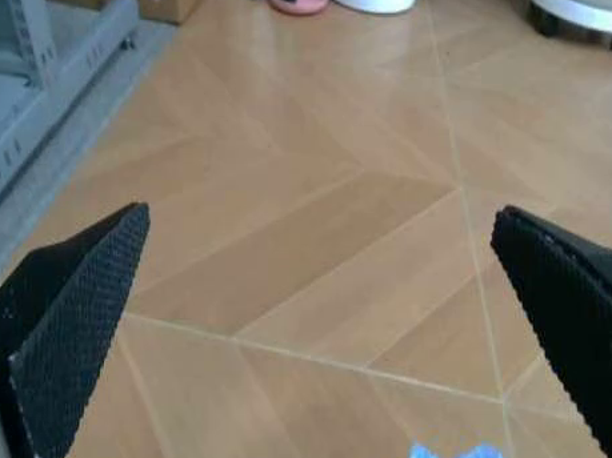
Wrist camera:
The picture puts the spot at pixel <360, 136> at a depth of 986 mm.
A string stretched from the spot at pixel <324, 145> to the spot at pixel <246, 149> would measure 173 mm.
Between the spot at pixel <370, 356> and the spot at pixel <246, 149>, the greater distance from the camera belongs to the spot at pixel <246, 149>.
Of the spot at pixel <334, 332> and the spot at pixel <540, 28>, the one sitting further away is the spot at pixel <540, 28>.
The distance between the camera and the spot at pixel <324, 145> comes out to 956 mm.
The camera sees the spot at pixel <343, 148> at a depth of 951 mm.
